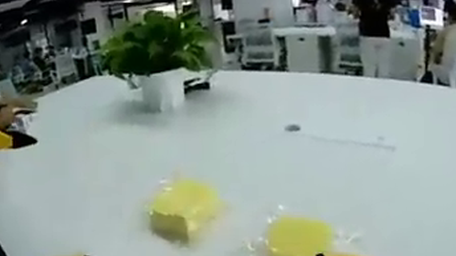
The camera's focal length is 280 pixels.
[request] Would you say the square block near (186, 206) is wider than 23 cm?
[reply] no
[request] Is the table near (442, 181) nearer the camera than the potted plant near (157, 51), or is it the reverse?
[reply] the table
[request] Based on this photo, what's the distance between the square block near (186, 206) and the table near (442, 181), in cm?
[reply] roughly 44.8 cm
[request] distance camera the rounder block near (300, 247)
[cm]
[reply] roughly 27.8 cm
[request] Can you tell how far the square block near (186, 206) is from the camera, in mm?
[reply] roughly 377 mm
